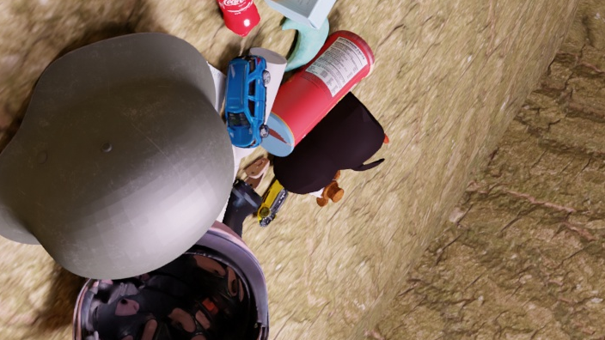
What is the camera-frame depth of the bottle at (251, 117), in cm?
107.3
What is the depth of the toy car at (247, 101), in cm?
99.9
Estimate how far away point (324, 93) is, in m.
1.133
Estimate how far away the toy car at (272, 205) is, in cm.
134.6
